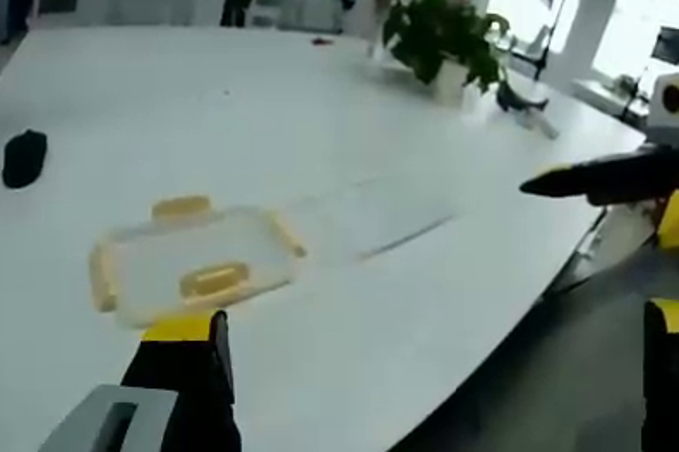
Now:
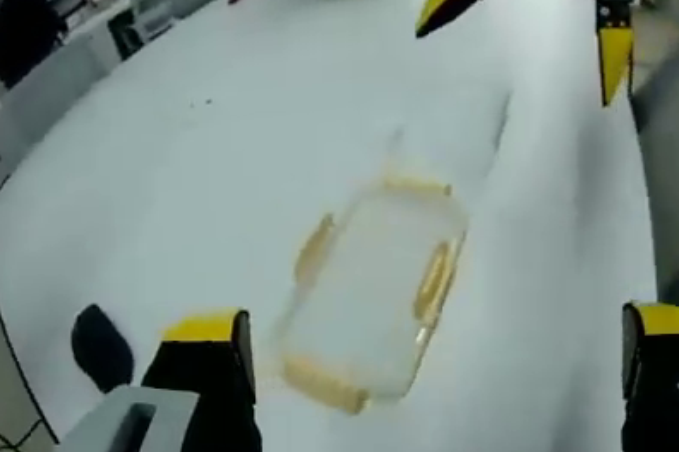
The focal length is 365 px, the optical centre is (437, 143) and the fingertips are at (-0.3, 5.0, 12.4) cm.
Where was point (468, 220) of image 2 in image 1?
[293, 279]
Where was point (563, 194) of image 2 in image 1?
[393, 319]
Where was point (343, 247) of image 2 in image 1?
[205, 230]
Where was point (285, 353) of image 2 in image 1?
[105, 248]
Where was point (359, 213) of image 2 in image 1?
[234, 217]
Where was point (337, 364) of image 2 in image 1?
[121, 280]
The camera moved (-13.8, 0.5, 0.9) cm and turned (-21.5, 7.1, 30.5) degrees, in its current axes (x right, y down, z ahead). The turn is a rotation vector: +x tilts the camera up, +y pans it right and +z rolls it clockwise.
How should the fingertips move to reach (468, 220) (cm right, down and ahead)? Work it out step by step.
Same point in image 1: (293, 279)
Lens distortion: large, but it has little effect on this depth
Without the rotation = (293, 279) rotated by (21.5, -7.1, -30.5) degrees = (308, 206)
Disparity in x = 308 − 468 = -160 px
Pixels from centre = 308 − 437 = -129 px
Depth = (focal length × move right − pixels from centre × move ahead) / disparity = (365 × (-13.8) − (-129) × 0.9) / (-160) = (-5037 − (-116.1)) / (-160) = -4920.9 / (-160) = 30.8 cm
Right of the camera = (x − centre x) × depth / focal length = (468 − 437) × 30.8 / 365 = 2.6 cm
Down from the camera = (y − centre y) × depth / focal length = (220 − 143) × 30.8 / 365 = 6.5 cm
Offset = (right, down, depth) − fingertips = (2.6, 6.5, 30.8) − (-0.3, 5.0, 12.4) = (2.9, 1.5, 18.4) cm
Between the fingers? no
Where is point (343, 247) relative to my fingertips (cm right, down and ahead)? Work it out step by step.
Same point in image 1: (205, 230)
Lens distortion: too large to triangulate
Estimated depth ≈ 28.6 cm
Right of the camera ≈ -7.8 cm
Down from the camera ≈ 8.6 cm
Offset = (right, down, depth) − fingertips = (-7.8, 8.6, 28.6) − (-0.3, 5.0, 12.4) = (-7.5, 3.6, 16.2) cm
Between the fingers? no
